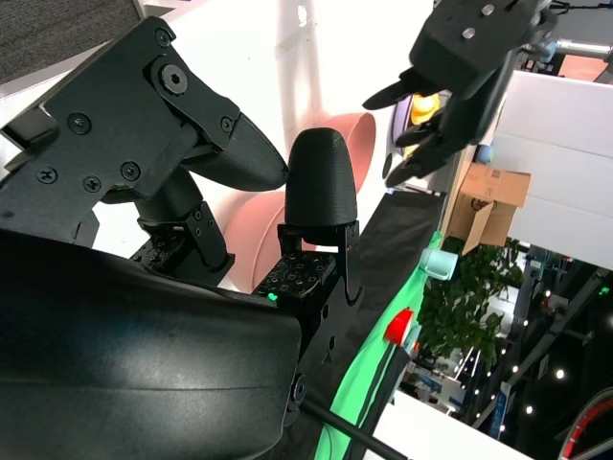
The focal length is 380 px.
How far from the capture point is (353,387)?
0.873 meters

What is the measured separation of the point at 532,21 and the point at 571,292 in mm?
6297

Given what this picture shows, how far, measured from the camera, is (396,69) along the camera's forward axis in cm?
66.5

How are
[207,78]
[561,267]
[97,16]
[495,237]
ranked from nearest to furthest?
[207,78] < [97,16] < [495,237] < [561,267]

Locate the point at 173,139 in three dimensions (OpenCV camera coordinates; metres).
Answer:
(-0.030, -0.021, 0.084)

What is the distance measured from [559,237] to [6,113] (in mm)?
2527

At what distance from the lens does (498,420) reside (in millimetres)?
5721

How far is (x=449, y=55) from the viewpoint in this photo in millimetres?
228

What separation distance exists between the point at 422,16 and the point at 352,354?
2.347 feet

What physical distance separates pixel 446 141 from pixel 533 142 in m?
1.921

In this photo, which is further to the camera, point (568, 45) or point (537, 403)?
point (537, 403)

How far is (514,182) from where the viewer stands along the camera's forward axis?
191.3cm

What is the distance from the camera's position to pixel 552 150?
1904mm

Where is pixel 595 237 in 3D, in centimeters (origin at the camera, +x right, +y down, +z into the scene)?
(157.7, 2.7, 205.7)

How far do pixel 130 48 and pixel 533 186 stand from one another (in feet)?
7.708

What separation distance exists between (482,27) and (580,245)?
2.383 m

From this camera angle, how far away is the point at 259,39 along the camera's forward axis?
31.7cm

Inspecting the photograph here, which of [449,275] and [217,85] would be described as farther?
[449,275]

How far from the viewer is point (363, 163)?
0.508 meters

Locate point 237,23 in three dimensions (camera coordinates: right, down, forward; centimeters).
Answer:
(-5.5, -16.0, 28.8)

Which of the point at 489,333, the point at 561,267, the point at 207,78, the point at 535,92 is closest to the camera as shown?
the point at 207,78

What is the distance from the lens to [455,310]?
372.0 centimetres
